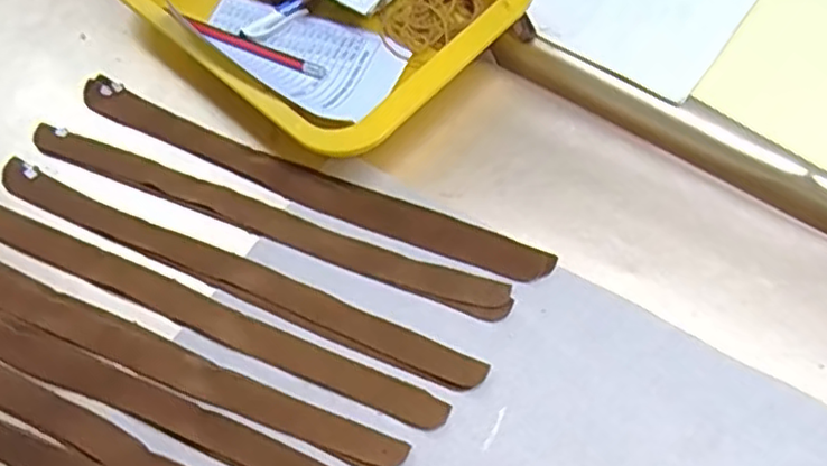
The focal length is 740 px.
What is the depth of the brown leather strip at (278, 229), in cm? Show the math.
Edges: (33, 139), (510, 308)
Real size ≈ 30.7 cm
Apparent size = √((510 − 33)² + (308 − 139)²) = 506 px
Depth = focal length × real size / apparent size = 740 × 30.7 / 506 = 44.9 cm
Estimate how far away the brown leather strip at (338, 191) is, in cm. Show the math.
Edges: (83, 92), (543, 275)
Real size ≈ 31.1 cm
Apparent size = √((543 − 83)² + (275 − 92)²) = 495 px
Depth = focal length × real size / apparent size = 740 × 31.1 / 495 = 46.5 cm
